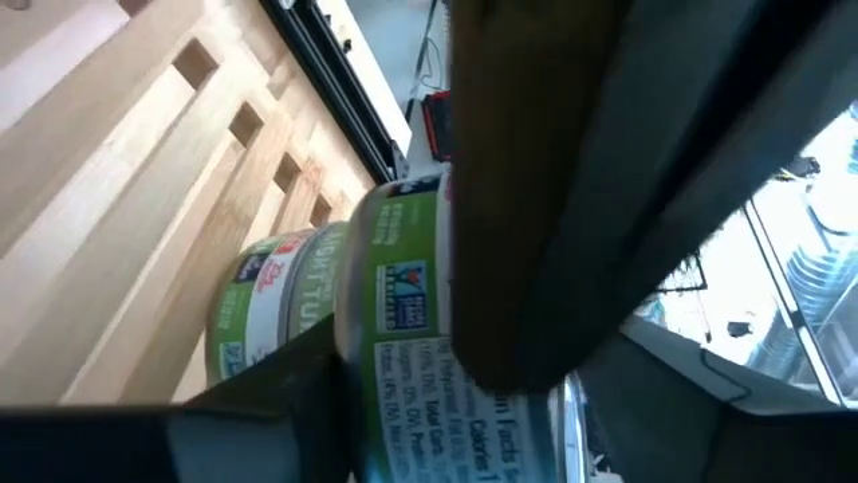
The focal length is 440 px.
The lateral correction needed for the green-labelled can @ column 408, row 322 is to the left.
